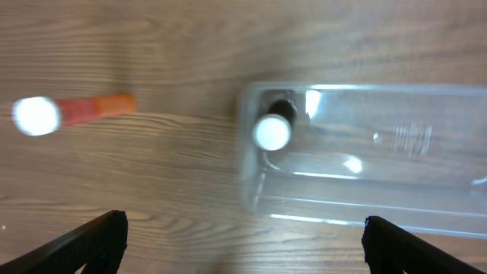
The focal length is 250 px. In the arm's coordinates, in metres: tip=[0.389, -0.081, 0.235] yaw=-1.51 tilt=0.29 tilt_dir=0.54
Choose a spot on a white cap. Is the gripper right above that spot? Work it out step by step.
White cap: pixel (271, 133)
Going straight down, the gripper lands at: (263, 147)
Offset right in the picture ≈ 0.007 m
Offset up in the picture ≈ 0.014 m
Picture right, in the arm's axes = (cos(yaw), sin(yaw)) = (cos(-1.51), sin(-1.51)) = (0.061, -0.998)
Picture up, in the arm's axes = (-sin(yaw), cos(yaw)) = (0.998, 0.061)
Move = offset right × picture right + offset up × picture up = 0.007 × (0.061, -0.998) + 0.014 × (0.998, 0.061) = (0.014, -0.006) m
Target = tip + move = (0.389, -0.081) + (0.014, -0.006) = (0.403, -0.087) m
Distance to move = √(0.014² + (-0.006)²) = 0.015 m
Lined up (within 0.02 m)? 0.015 < 0.02, so yes
